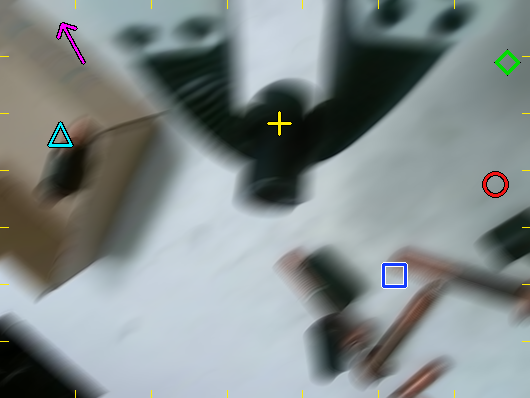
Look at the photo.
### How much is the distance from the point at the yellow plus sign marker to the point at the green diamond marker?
11.3 centimeters

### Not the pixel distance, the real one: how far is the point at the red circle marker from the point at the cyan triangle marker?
26.3 centimeters

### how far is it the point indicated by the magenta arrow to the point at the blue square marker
24.3 centimeters

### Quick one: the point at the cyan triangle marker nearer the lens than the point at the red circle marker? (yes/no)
No

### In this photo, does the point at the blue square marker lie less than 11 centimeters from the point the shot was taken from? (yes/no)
No

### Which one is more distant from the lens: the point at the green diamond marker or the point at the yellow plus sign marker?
The point at the green diamond marker

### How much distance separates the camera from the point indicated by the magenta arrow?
21.8 centimeters

